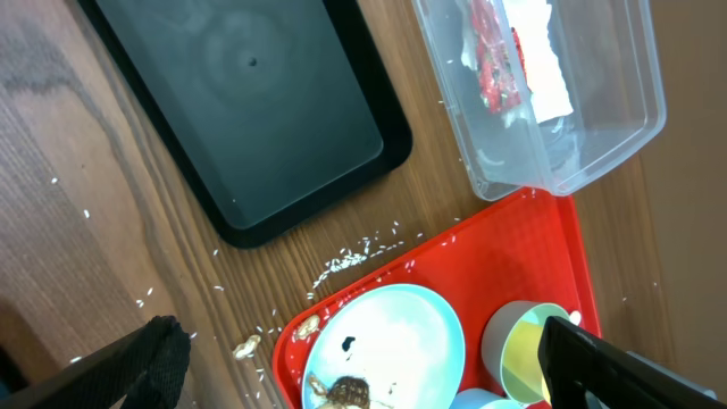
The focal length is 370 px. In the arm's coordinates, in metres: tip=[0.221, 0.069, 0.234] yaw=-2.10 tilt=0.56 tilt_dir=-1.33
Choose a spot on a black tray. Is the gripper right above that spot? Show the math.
Black tray: pixel (326, 160)
Going straight down, the gripper lands at: (245, 223)
Gap right in the picture: about 0.075 m
Gap up in the picture: about 0.056 m
Picture right, in the arm's axes = (cos(yaw), sin(yaw)) = (cos(-2.10), sin(-2.10)) = (-0.505, -0.863)
Picture up, in the arm's axes = (-sin(yaw), cos(yaw)) = (0.863, -0.505)
Move = gap right * picture right + gap up * picture up = 0.075 * (-0.505, -0.863) + 0.056 * (0.863, -0.505) = (0.010, -0.093) m
Goal = tip + move = (0.221, 0.069) + (0.010, -0.093) = (0.231, -0.024) m
Length of the move = sqrt(0.010^2 + (-0.093)^2) = 0.094 m
Lined up (within 0.02 m)? 0.094 >= 0.02, so no
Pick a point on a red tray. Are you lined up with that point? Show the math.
Red tray: pixel (506, 257)
Going straight down, the gripper lands at: (245, 223)
Gap right in the picture: about 0.303 m
Gap up in the picture: about -0.055 m
Picture right, in the arm's axes = (cos(yaw), sin(yaw)) = (cos(-2.10), sin(-2.10)) = (-0.505, -0.863)
Picture up, in the arm's axes = (-sin(yaw), cos(yaw)) = (0.863, -0.505)
Move = gap right * picture right + gap up * picture up = 0.303 * (-0.505, -0.863) + (-0.055) * (0.863, -0.505) = (-0.200, -0.234) m
Goal = tip + move = (0.221, 0.069) + (-0.200, -0.234) = (0.021, -0.165) m
Length of the move = sqrt((-0.200)^2 + (-0.234)^2) = 0.308 m
Lined up (within 0.02 m)? 0.308 >= 0.02, so no
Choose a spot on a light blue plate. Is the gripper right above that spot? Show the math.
Light blue plate: pixel (404, 356)
Going straight down, the gripper lands at: (245, 223)
Gap right in the picture: about 0.160 m
Gap up in the picture: about -0.149 m
Picture right, in the arm's axes = (cos(yaw), sin(yaw)) = (cos(-2.10), sin(-2.10)) = (-0.505, -0.863)
Picture up, in the arm's axes = (-sin(yaw), cos(yaw)) = (0.863, -0.505)
Move = gap right * picture right + gap up * picture up = 0.160 * (-0.505, -0.863) + (-0.149) * (0.863, -0.505) = (-0.209, -0.063) m
Goal = tip + move = (0.221, 0.069) + (-0.209, -0.063) = (0.012, 0.006) m
Length of the move = sqrt((-0.209)^2 + (-0.063)^2) = 0.218 m
Lined up (within 0.02 m)? 0.218 >= 0.02, so no
